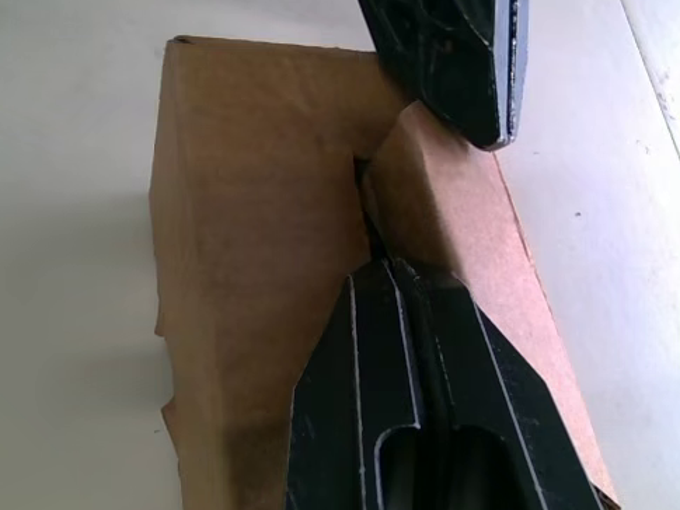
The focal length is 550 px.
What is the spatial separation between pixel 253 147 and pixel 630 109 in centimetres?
20.7

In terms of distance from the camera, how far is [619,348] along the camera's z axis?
0.631 feet

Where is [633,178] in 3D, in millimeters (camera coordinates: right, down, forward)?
(121, -31, 227)

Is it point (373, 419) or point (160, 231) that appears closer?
point (373, 419)

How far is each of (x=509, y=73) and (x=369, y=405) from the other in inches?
2.76

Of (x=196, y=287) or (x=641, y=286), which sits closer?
(x=196, y=287)

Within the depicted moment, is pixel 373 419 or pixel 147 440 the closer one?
pixel 373 419

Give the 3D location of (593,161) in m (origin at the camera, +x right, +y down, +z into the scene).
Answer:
(0.102, -0.037, 0.222)

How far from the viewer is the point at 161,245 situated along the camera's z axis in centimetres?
12.5

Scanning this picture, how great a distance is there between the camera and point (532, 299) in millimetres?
108

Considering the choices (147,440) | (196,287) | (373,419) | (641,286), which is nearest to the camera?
(373,419)

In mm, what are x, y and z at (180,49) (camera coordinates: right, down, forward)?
(-29, -37, 99)

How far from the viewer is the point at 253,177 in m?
0.098

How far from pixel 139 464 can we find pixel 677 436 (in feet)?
0.570

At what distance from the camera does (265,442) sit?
8.3 centimetres

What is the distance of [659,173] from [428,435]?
22.1 centimetres

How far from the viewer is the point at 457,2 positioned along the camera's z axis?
0.318ft

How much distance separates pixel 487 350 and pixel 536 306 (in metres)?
0.043

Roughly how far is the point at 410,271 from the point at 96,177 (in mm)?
91

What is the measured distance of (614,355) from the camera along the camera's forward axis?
19.0 cm

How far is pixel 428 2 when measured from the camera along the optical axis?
0.333 feet

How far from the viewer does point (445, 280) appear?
89 mm

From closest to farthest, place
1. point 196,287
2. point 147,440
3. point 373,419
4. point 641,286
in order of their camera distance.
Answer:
point 373,419 < point 196,287 < point 147,440 < point 641,286
